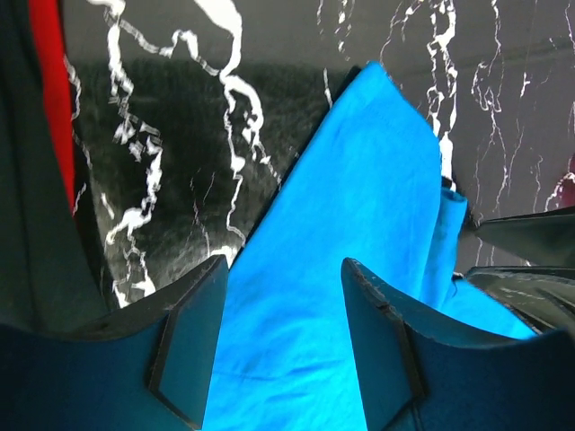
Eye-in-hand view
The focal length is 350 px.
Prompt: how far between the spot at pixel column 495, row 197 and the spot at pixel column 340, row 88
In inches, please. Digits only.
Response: 6.1

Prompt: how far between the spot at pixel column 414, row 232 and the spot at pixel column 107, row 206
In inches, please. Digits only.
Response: 6.8

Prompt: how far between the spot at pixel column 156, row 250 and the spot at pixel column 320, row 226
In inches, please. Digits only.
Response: 3.5

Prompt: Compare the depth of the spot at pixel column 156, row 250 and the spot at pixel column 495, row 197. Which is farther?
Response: spot at pixel column 495, row 197

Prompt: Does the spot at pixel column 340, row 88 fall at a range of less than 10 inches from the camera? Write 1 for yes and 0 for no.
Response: 1

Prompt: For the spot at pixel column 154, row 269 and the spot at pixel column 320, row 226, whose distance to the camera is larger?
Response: spot at pixel column 320, row 226

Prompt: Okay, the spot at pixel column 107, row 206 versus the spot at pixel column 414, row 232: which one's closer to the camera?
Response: spot at pixel column 107, row 206

